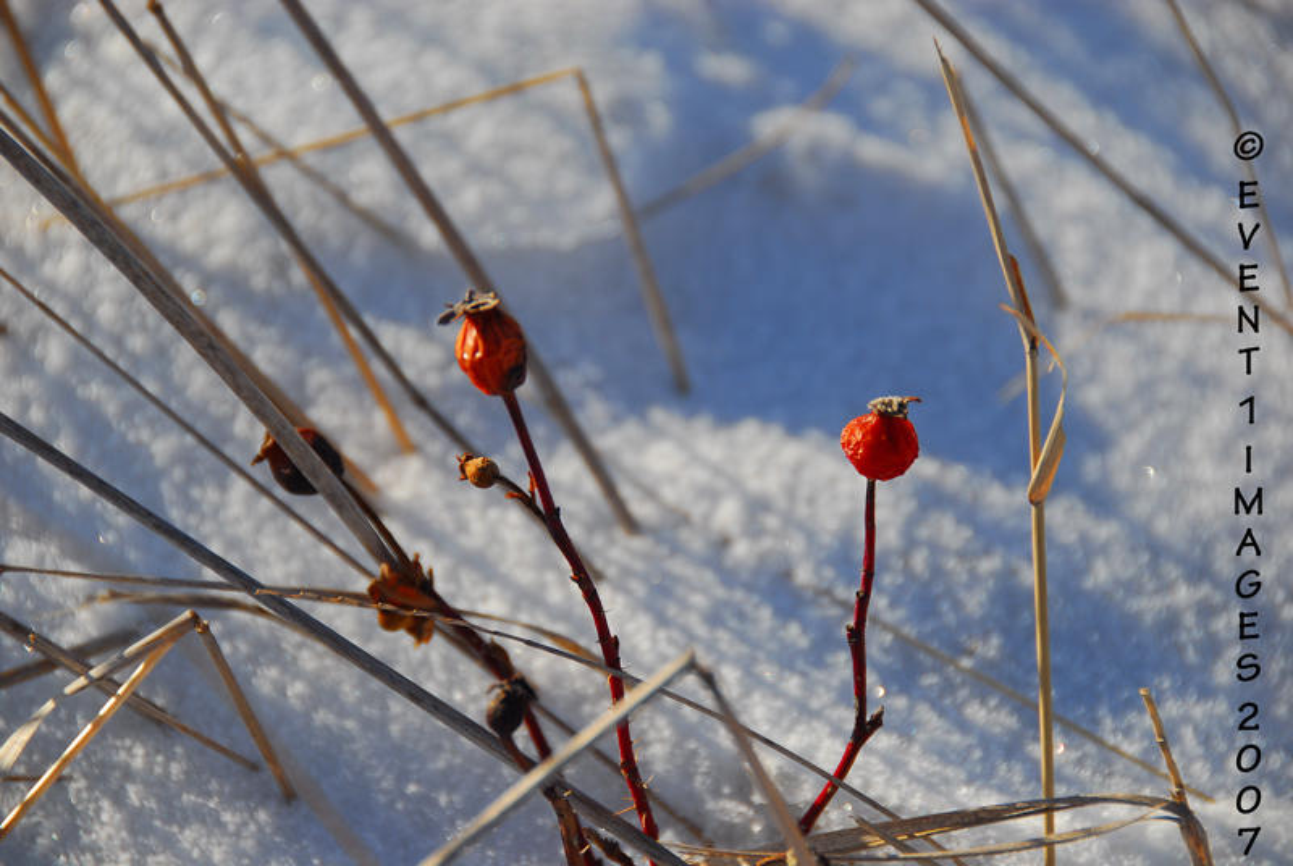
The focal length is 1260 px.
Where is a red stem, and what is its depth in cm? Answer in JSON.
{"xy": [595, 611], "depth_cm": 19.5}
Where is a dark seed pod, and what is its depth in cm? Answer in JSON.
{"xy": [290, 469], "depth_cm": 20.2}
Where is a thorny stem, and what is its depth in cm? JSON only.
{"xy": [860, 669], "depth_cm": 19.9}
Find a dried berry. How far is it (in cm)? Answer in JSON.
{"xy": [488, 343], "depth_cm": 18.0}
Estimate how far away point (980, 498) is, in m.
0.284
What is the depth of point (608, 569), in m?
0.282
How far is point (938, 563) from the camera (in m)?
0.274
